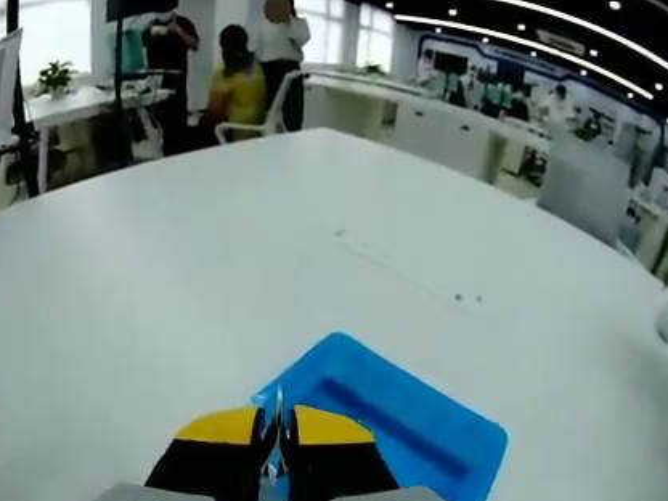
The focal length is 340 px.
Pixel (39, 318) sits twenty-six centimetres from the camera.
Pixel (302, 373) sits twenty-five centimetres from the camera.
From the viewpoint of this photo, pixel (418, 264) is forty-eight centimetres away.
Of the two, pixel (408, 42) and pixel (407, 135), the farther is pixel (408, 42).
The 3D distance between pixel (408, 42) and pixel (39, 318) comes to six hundred eighty-six centimetres.
